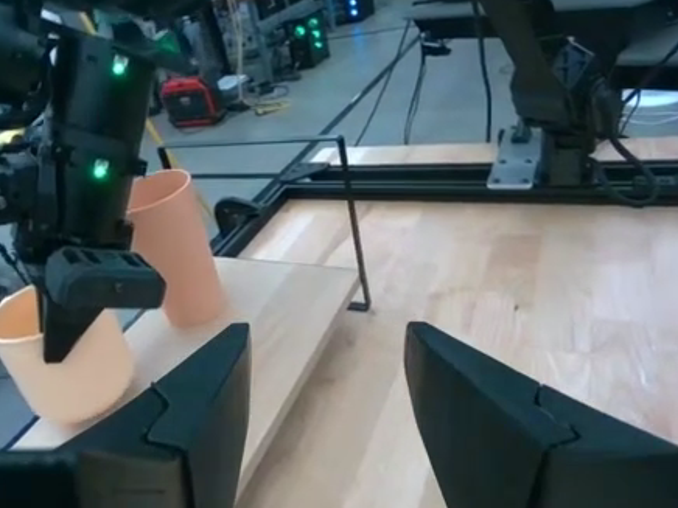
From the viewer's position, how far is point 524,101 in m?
0.570

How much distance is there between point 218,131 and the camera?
13.098 feet

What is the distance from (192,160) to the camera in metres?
3.507

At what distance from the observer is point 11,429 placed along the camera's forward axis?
1.562m

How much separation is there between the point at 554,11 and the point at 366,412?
40.7cm

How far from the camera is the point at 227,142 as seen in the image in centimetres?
340.9

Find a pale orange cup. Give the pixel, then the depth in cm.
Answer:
[66, 362], 31.5 cm

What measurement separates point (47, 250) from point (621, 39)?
82.4 cm

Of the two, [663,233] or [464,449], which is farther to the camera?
[663,233]

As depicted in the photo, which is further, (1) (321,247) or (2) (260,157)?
(2) (260,157)

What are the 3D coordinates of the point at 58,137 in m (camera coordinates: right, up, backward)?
(-0.156, 0.065, -0.264)

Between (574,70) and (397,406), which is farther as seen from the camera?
(574,70)

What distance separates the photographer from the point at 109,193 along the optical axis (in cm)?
28.3

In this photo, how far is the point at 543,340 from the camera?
1.425 ft

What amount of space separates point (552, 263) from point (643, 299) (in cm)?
8.4

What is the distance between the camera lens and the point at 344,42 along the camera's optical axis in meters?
5.557

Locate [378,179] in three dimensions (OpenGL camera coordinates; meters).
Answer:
(0.054, 0.105, -0.725)

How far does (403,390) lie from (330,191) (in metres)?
0.369
